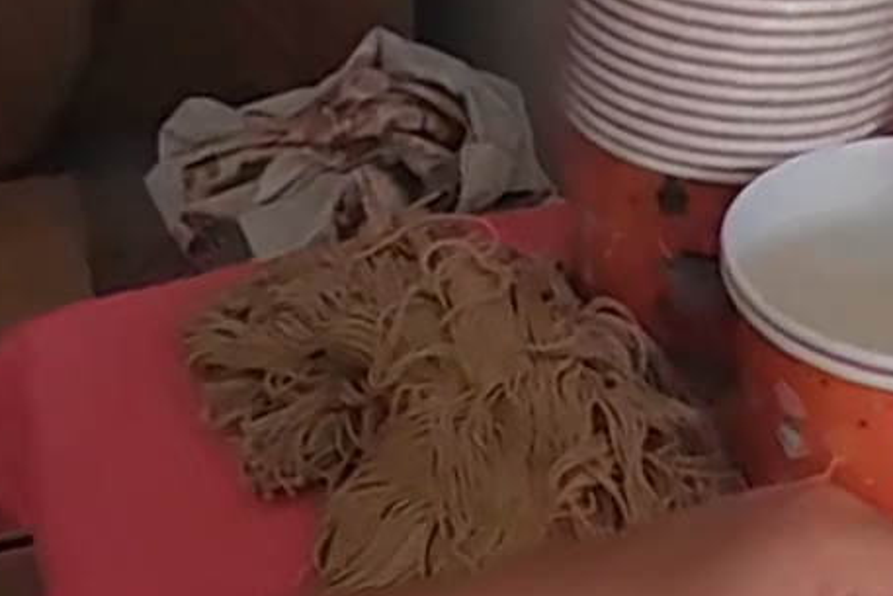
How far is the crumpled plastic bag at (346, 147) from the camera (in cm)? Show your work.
Edges: (145, 183), (523, 100)
Physical span ≈ 38.3 cm
Span in pixels = sqrt((523 - 145)^2 + (183 - 100)^2) = 387 px
Focal length ≈ 1220 px
Distance from the camera = focal length * physical span / span in pixels = 1220 * 38.3 / 387 = 120.7 cm
